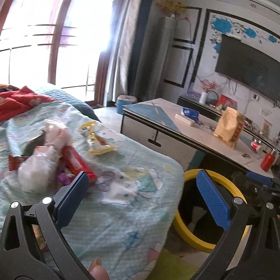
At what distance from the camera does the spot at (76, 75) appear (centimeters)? 157.6 cm
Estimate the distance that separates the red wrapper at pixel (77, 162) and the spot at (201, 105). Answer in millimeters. 2012 mm
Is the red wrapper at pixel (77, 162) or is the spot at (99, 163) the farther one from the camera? The spot at (99, 163)
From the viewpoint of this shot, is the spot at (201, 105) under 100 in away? Yes
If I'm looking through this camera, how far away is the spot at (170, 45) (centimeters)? 188.6 cm
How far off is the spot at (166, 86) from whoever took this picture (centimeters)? 241.3 cm
